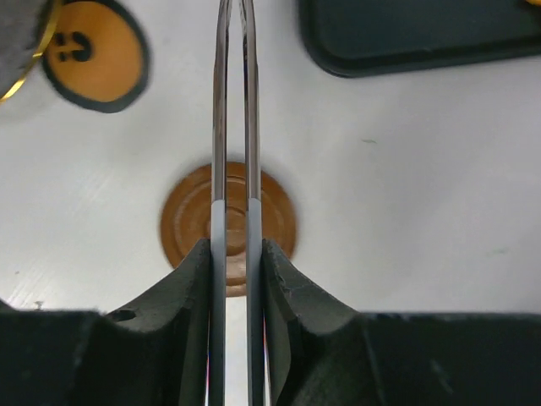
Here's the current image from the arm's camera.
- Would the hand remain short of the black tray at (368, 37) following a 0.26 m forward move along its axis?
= No.
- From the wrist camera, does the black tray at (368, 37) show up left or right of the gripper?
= right
